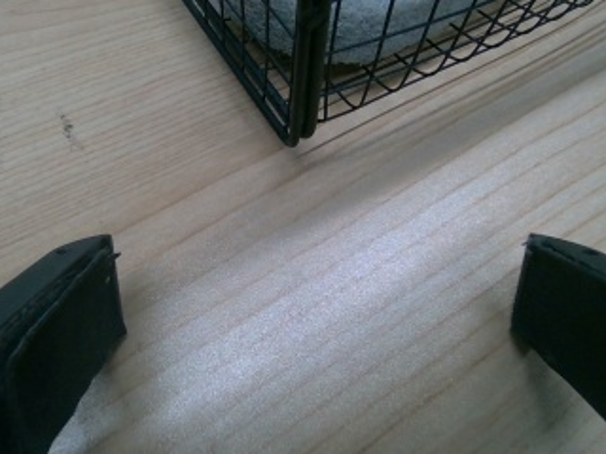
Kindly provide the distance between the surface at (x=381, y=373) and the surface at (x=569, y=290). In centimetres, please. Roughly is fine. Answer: approx. 4 cm
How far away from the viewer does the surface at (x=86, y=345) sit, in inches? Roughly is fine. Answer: approx. 3 in
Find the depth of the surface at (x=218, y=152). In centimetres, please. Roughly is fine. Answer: approx. 12 cm
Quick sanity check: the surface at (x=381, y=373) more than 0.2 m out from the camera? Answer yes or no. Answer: no
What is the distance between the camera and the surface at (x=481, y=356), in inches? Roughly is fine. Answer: approx. 4 in
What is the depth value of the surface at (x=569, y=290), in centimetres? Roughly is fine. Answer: approx. 8 cm
